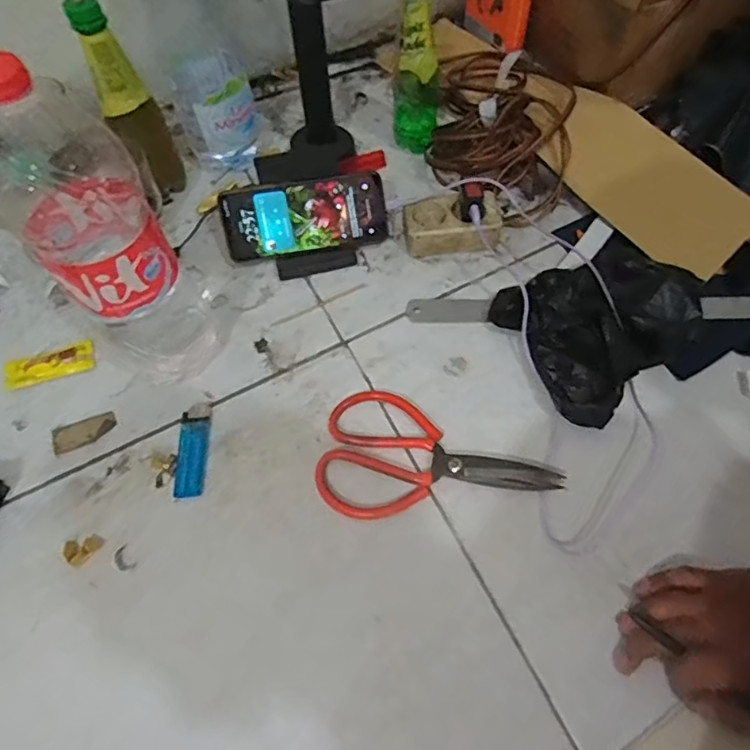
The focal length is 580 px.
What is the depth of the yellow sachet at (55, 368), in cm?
56.5
